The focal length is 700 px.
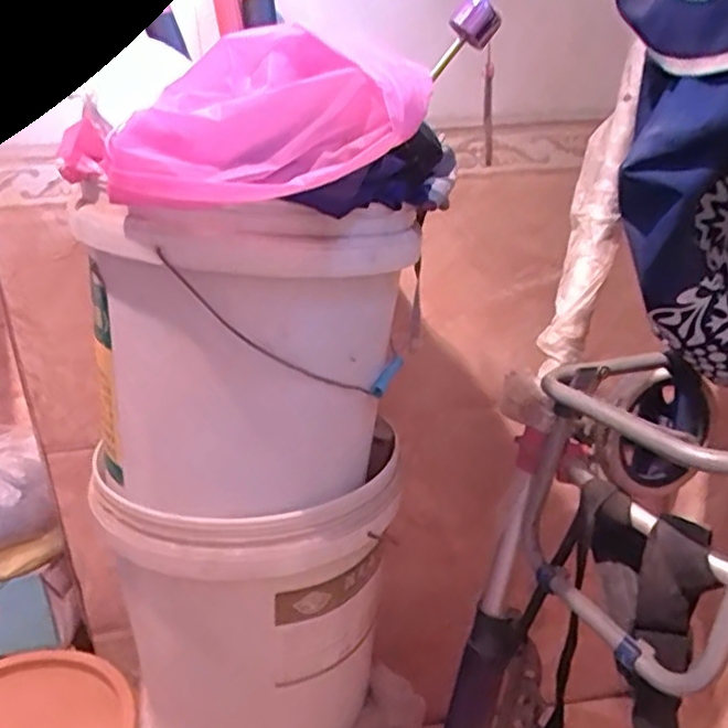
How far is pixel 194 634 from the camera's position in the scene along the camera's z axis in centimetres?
67.5

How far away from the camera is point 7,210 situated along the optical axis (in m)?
0.804

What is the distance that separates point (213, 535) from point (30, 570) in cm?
56.2

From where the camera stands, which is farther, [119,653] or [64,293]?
[119,653]

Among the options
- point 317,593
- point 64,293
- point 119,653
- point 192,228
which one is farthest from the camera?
point 119,653

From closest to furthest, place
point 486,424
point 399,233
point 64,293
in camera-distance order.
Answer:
point 399,233 → point 64,293 → point 486,424

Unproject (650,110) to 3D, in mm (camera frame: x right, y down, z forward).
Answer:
(242, -214, 593)

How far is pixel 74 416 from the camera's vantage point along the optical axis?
2.942 ft

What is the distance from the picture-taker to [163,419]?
585 millimetres

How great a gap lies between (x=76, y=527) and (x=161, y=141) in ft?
2.254

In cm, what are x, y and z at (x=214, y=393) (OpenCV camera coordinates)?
(-11.9, 2.3, 55.7)

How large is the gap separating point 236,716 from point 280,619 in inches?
4.98

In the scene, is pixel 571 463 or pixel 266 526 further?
pixel 571 463

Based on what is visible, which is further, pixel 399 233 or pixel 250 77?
pixel 399 233

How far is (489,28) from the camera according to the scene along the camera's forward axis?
0.597 m

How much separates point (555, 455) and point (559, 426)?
0.028 metres

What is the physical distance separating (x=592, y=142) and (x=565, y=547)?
0.378m

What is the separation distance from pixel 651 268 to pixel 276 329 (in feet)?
0.986

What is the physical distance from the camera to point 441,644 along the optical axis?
3.547ft

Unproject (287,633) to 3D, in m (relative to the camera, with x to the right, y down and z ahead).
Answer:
(-0.072, 0.255, 0.662)

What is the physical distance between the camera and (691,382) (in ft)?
2.304

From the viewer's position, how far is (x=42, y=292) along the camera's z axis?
0.845 meters

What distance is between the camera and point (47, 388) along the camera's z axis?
881mm
